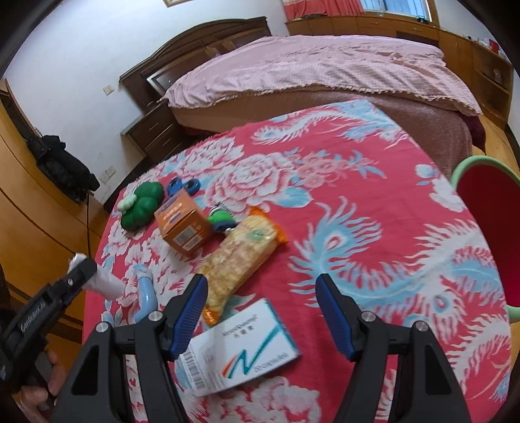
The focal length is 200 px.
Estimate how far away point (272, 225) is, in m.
0.166
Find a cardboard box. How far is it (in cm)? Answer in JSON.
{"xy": [182, 225], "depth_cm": 17.7}
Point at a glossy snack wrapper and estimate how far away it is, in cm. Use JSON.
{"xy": [240, 257], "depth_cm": 15.9}
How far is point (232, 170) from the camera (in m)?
0.264
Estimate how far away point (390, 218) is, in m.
0.151
